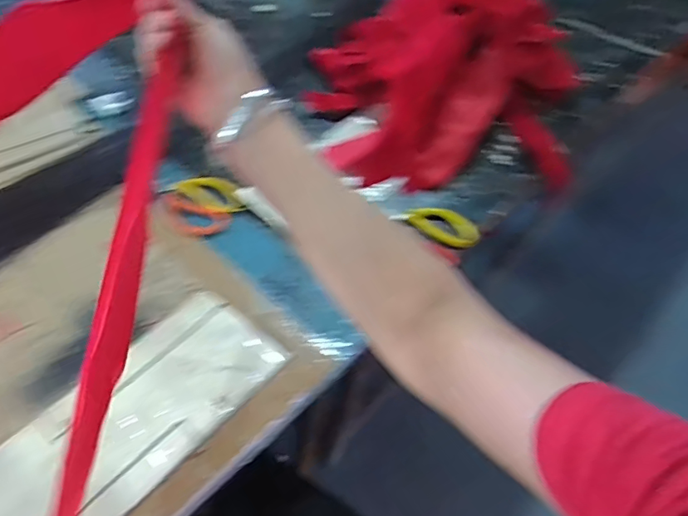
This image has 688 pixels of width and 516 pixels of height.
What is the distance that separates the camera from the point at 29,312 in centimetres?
55.9

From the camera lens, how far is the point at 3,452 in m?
0.47

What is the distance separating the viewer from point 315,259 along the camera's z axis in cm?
42.5

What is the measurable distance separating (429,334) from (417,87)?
1.848 feet

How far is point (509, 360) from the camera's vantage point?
36.0cm

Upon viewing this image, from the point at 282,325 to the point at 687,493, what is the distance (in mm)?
438

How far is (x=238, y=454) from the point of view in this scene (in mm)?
507

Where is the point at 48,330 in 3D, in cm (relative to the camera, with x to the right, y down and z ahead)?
(-33.4, 8.2, 54.9)

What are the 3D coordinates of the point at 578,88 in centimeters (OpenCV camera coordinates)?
(36.9, -26.9, 90.9)

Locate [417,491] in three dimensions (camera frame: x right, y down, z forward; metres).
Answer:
(0.142, 0.465, 1.040)

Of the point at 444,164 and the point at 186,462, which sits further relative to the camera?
the point at 444,164

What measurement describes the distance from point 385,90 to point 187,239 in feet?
1.38

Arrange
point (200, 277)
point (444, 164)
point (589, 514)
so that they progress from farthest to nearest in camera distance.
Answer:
point (444, 164)
point (200, 277)
point (589, 514)

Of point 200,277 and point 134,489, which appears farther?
point 200,277

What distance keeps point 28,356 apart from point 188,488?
233mm

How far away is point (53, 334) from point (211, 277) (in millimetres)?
198

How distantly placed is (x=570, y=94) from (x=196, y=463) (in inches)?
31.70

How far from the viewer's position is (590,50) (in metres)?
1.20

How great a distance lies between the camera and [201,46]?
401 mm

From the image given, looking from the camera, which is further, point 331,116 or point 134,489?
point 331,116

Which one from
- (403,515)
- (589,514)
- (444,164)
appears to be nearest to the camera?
(589,514)

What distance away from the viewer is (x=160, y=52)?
1.280ft

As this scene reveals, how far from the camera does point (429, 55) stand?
2.770 ft
